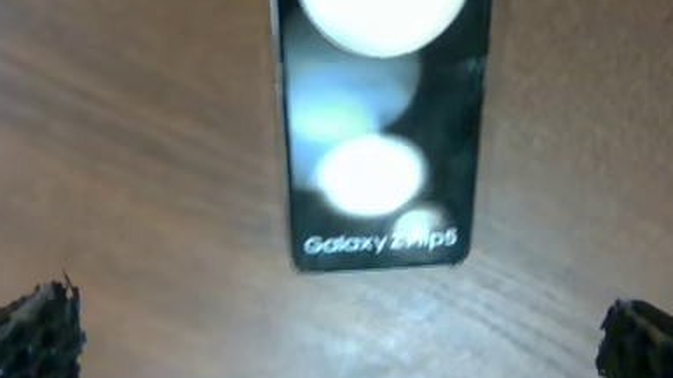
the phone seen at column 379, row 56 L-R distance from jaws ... right 9 mm
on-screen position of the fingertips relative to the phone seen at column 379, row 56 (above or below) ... below
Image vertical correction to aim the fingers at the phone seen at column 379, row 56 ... up
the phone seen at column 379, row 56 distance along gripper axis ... 109 mm
